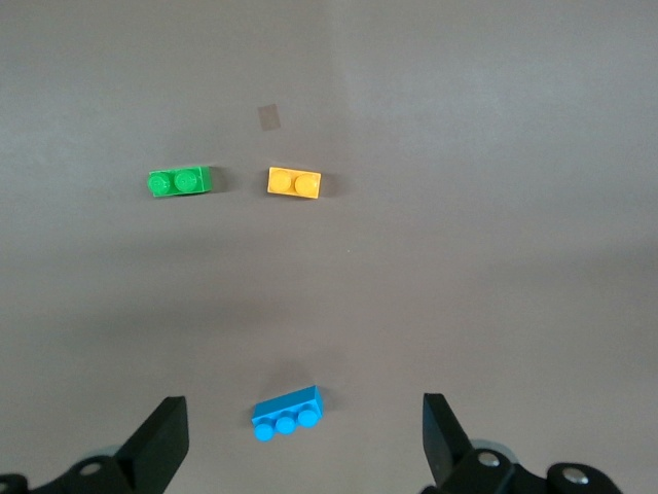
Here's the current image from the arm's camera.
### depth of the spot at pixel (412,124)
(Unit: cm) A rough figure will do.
51 centimetres

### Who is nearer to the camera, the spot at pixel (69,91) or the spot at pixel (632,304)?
the spot at pixel (69,91)

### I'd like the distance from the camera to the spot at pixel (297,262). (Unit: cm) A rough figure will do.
55 centimetres

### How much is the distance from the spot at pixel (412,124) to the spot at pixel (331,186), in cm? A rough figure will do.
13 centimetres

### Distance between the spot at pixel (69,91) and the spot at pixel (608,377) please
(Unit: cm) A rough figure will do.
85 centimetres

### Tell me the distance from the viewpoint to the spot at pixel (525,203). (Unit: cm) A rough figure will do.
54 centimetres

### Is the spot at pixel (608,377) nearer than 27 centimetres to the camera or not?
no

